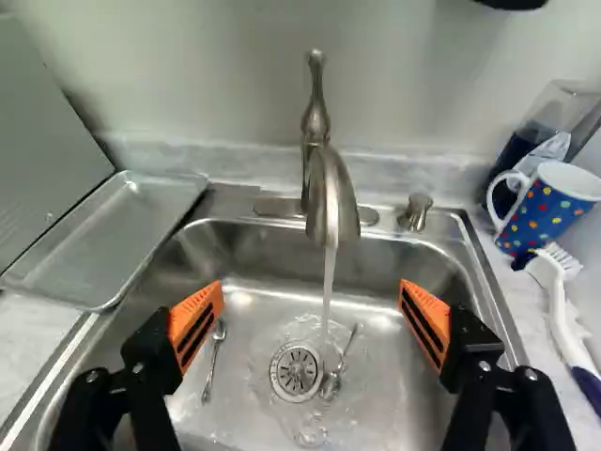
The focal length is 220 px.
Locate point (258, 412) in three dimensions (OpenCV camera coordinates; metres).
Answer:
(-0.098, 0.338, 0.432)

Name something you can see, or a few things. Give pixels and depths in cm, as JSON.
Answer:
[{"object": "sink", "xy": [394, 395], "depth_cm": 43.4}, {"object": "brush", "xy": [563, 324], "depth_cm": 29.8}, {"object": "tray", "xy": [109, 241], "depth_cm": 42.1}, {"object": "blue mug", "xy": [548, 213], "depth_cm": 31.1}]

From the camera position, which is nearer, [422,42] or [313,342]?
[422,42]

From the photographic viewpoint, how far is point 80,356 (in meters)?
0.298

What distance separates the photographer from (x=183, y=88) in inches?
16.69

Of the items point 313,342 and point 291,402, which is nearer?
point 291,402

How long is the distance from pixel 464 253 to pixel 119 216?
67.8cm

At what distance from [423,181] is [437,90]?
162mm

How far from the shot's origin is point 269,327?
20.52 inches

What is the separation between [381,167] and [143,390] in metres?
0.471

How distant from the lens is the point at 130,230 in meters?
0.438

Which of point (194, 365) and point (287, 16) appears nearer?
point (287, 16)

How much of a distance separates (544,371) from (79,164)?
0.846 metres

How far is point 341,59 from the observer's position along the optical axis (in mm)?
356

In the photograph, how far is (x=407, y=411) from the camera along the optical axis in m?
0.416

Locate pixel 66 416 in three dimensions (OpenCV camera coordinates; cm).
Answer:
(-9.6, 7.1, 8.4)

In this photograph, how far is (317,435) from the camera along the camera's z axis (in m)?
0.406

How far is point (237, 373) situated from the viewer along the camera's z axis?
1.543 ft
